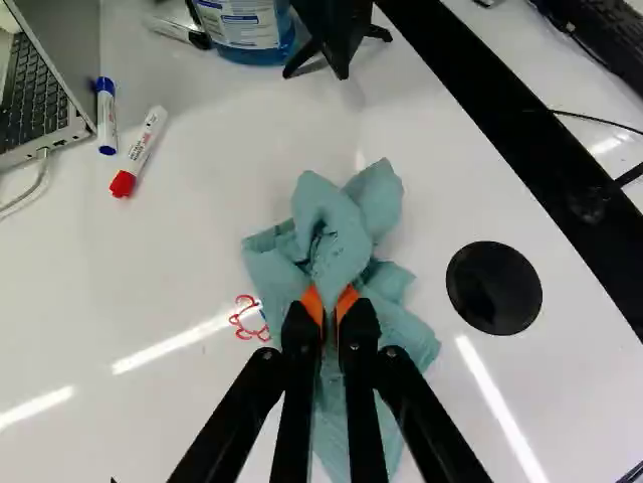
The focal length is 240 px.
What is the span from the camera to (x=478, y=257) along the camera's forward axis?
0.779 feet

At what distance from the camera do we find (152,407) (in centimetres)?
21.2

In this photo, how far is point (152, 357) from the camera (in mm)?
224

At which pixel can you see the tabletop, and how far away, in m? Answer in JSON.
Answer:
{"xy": [202, 252], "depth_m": 0.250}

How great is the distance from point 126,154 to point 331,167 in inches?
9.70

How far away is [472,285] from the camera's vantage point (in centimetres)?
23.0

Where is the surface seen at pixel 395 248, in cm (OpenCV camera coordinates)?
(6.7, -0.3, 24.4)

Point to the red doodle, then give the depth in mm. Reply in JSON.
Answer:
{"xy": [247, 317], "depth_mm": 231}

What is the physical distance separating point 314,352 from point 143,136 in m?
0.317

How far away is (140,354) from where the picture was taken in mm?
225

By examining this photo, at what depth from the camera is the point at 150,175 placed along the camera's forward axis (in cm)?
27.7

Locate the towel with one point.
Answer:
[338, 236]

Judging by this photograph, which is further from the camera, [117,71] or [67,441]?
[117,71]

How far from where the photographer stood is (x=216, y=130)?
29.1 cm

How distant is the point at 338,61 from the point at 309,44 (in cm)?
7.6

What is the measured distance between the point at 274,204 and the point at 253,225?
32 millimetres

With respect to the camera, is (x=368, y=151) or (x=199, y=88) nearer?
(x=368, y=151)

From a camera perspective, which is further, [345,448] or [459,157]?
[459,157]

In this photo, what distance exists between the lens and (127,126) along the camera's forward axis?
11.72 inches

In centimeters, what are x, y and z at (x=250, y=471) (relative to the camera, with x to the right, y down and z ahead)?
(-6.6, 18.4, 19.7)
